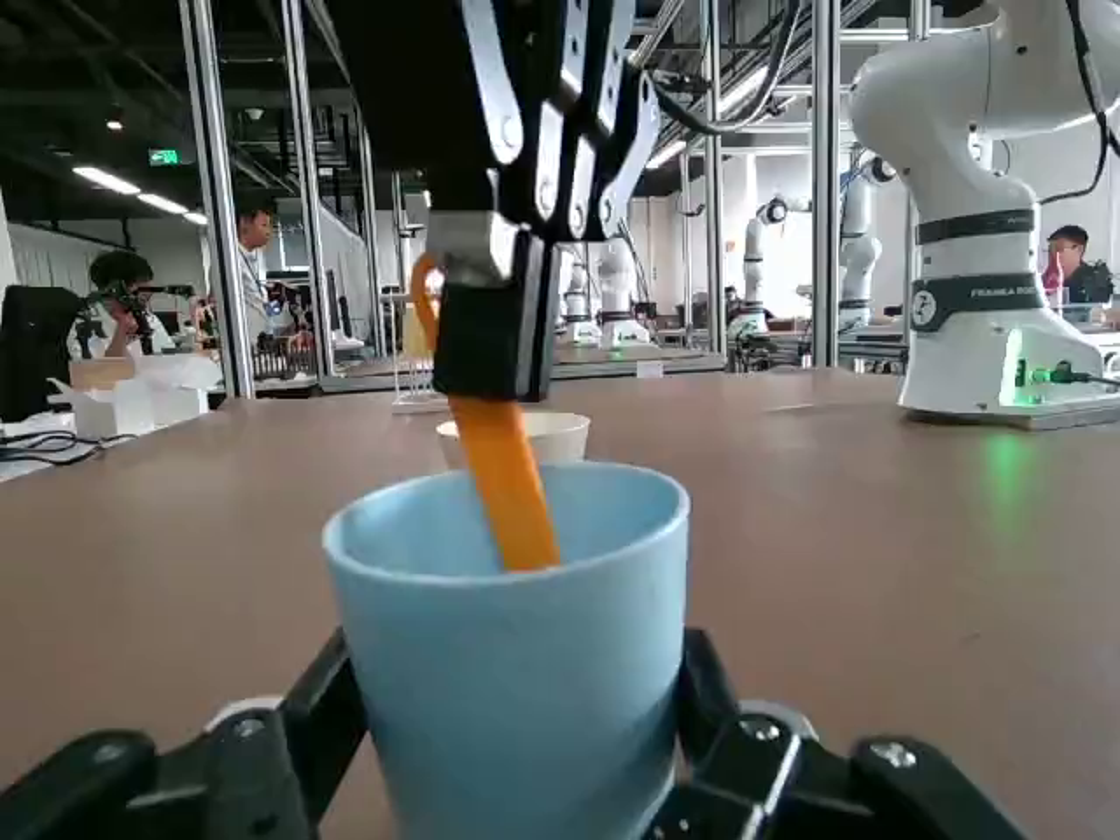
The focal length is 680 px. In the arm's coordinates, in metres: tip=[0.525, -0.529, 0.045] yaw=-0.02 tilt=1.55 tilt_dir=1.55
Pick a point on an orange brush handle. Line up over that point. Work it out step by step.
Orange brush handle: pixel (504, 475)
Going straight down, the gripper lands at: (527, 649)
Gap right in the image ≈ -0.001 m
Gap up in the image ≈ -0.004 m
Image right, in the arm's axes = (cos(yaw), sin(yaw)) = (cos(-0.02), sin(-0.02)) = (1.000, -0.020)
Image up, in the arm's axes = (-sin(yaw), cos(yaw)) = (0.020, 1.000)
Move = gap right * image right + gap up * image up = -0.001 * (1.000, -0.020) + (-0.004) * (0.020, 1.000) = (-0.001, -0.004) m
Goal = tip + move = (0.525, -0.529) + (-0.001, -0.004) = (0.524, -0.533) m
Distance to move = sqrt((-0.001)^2 + (-0.004)^2) = 0.004 m
Lined up before moving (within 0.02 m)? 0.004 < 0.02, so yes
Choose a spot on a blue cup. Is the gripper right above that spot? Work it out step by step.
Blue cup: pixel (518, 658)
Going straight down, the gripper lands at: (527, 649)
Gap right in the image ≈ 0.004 m
Gap up in the image ≈ -0.052 m
Image right, in the arm's axes = (cos(yaw), sin(yaw)) = (cos(-0.02), sin(-0.02)) = (1.000, -0.020)
Image up, in the arm's axes = (-sin(yaw), cos(yaw)) = (0.020, 1.000)
Move = gap right * image right + gap up * image up = 0.004 * (1.000, -0.020) + (-0.052) * (0.020, 1.000) = (0.003, -0.052) m
Goal = tip + move = (0.525, -0.529) + (0.003, -0.052) = (0.528, -0.581) m
Distance to move = sqrt(0.003^2 + (-0.052)^2) = 0.052 m
Lined up (within 0.02 m)? 0.052 >= 0.02, so no
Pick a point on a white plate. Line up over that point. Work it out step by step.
White plate: pixel (550, 436)
Going straight down, the gripper lands at: (527, 649)
Gap right in the image ≈ -0.006 m, ignoring height (the point only appears right of the landing spot because of the viewpoint)
Gap up in the image ≈ 0.333 m
Image right, in the arm's axes = (cos(yaw), sin(yaw)) = (cos(-0.02), sin(-0.02)) = (1.000, -0.020)
Image up, in the arm's axes = (-sin(yaw), cos(yaw)) = (0.020, 1.000)
Move = gap right * image right + gap up * image up = -0.006 * (1.000, -0.020) + 0.333 * (0.020, 1.000) = (0.001, 0.333) m
Goal = tip + move = (0.525, -0.529) + (0.001, 0.333) = (0.526, -0.196) m
Distance to move = sqrt(0.001^2 + 0.333^2) = 0.333 m
Lined up before moving (within 0.02 m)? 0.333 >= 0.02, so no
